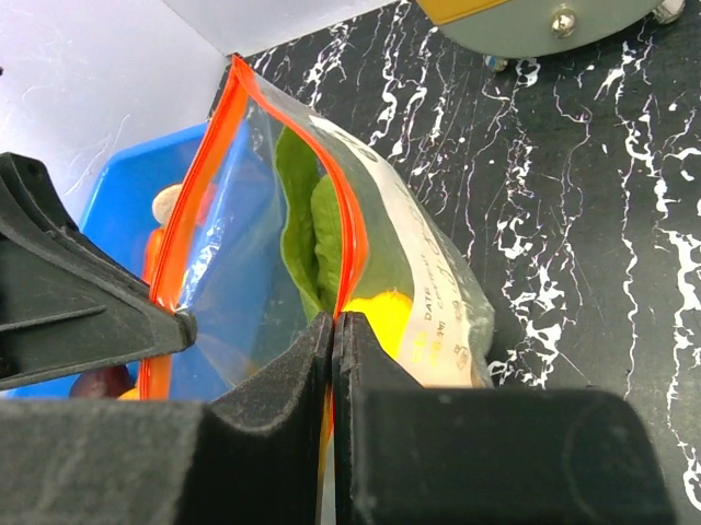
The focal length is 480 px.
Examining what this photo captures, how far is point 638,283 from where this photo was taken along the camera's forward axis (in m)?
0.350

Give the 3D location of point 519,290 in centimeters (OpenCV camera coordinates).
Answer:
(14.4, 2.4, 40.0)

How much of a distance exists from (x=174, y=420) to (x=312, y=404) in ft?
0.195

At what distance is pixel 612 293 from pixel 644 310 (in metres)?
0.025

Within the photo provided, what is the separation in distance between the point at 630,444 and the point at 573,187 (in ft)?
1.387

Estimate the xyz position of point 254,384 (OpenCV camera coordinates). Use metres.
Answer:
(-0.018, 0.023, 0.089)

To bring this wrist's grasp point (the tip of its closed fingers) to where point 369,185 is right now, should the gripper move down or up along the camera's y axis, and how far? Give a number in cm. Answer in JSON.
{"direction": "up", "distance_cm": 4.7}

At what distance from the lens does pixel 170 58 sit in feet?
2.664

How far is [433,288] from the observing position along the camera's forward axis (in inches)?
6.77

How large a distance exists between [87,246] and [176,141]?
41.6cm

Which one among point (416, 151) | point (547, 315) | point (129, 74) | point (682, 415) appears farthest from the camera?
point (129, 74)

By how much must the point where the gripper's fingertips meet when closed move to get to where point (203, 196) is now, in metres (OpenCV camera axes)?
(-0.056, -0.046, 0.049)

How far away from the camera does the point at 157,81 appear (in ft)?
2.603

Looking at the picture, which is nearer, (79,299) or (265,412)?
(265,412)

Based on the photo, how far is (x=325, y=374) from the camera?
12.2cm

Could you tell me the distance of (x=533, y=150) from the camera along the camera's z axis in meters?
0.445

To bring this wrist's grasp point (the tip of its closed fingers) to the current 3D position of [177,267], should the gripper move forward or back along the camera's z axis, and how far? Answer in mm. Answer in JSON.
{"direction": "forward", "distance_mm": 49}

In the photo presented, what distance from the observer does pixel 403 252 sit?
17.0cm

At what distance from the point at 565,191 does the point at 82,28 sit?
0.707 meters

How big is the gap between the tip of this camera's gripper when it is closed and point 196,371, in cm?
7.8

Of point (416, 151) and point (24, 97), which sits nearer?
point (416, 151)

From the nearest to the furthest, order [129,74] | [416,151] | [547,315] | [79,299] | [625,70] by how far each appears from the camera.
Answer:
[79,299]
[547,315]
[625,70]
[416,151]
[129,74]

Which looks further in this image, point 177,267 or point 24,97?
point 24,97

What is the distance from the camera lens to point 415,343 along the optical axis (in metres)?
0.165

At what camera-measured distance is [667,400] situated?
31.1 cm

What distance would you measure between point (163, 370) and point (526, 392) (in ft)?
0.612

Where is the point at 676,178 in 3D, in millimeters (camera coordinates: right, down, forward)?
(255, -66, 362)
